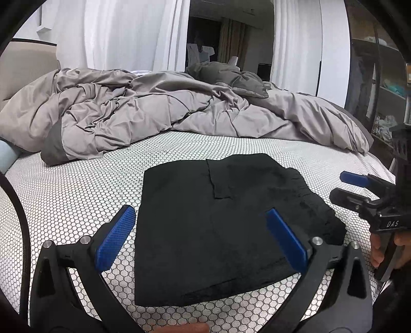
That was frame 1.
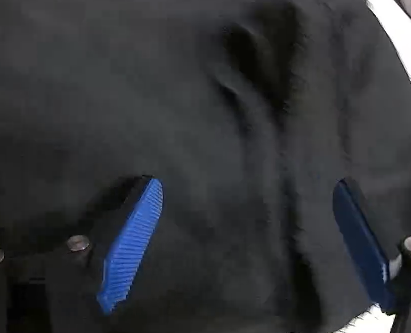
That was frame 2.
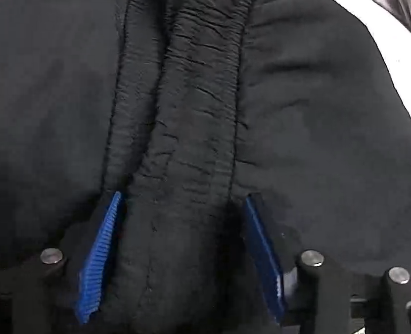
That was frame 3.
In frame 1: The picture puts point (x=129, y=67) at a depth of 1.37 m.
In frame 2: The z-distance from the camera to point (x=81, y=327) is 0.06 m.
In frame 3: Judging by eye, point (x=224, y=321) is 0.12 m from the camera.
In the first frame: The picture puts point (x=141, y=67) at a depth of 1.42 m.
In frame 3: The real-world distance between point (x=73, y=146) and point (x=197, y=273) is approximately 0.07 m.
